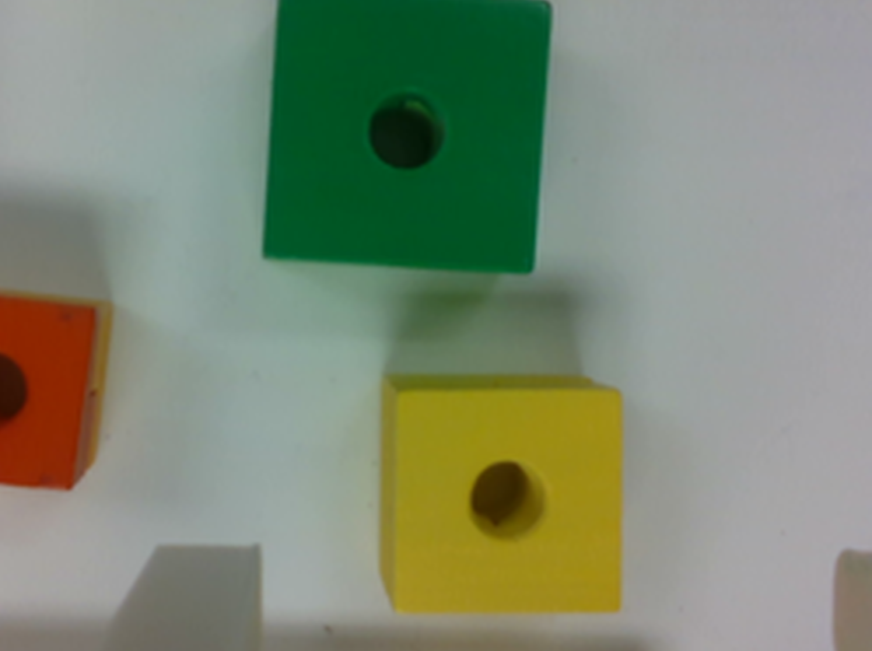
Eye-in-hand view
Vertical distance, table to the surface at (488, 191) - 30 millimeters.
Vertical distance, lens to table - 257 millimeters.
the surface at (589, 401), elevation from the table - 29 millimeters.
